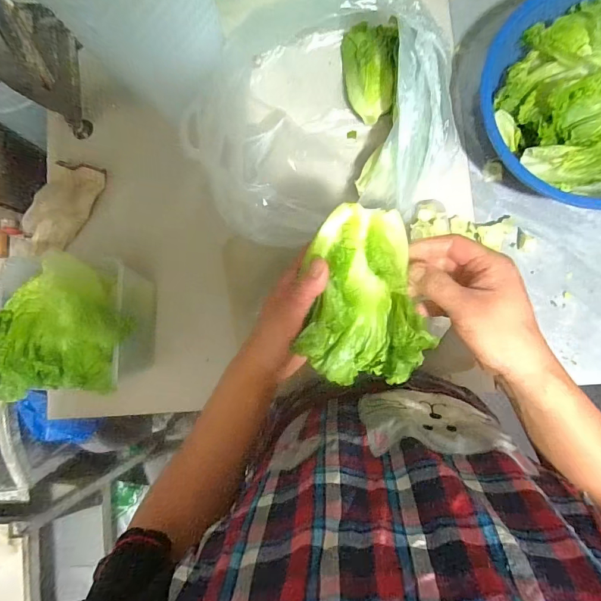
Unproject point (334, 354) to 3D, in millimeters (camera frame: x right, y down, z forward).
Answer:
(34, 53, 370)

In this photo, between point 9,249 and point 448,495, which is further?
point 9,249

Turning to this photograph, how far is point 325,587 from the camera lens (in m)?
0.203

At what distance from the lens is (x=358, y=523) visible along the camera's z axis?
0.242 meters

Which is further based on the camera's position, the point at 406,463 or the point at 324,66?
the point at 324,66

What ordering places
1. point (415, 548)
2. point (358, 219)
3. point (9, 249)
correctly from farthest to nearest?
point (9, 249)
point (358, 219)
point (415, 548)

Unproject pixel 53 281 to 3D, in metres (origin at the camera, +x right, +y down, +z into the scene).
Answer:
(-0.337, -0.026, 0.535)

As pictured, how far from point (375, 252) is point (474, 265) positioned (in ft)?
0.302

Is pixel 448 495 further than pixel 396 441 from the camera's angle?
No

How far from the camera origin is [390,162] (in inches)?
23.20

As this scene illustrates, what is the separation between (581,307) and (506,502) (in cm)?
50.5

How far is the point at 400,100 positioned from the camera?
0.557 metres

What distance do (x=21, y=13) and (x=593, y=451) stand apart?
35.91 inches

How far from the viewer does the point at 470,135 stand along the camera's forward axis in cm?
65.3

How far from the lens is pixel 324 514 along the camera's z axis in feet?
0.799

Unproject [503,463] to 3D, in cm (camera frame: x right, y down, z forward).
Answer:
(15.7, 12.6, 28.4)

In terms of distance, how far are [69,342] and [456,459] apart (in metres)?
0.532

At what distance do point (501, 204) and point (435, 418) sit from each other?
0.463m

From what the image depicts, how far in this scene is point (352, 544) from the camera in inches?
8.94

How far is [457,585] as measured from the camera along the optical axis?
19.8cm

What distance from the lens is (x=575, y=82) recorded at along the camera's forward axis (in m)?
0.517

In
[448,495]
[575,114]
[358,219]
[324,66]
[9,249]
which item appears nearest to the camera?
[448,495]

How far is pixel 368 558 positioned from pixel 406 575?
2.2 centimetres
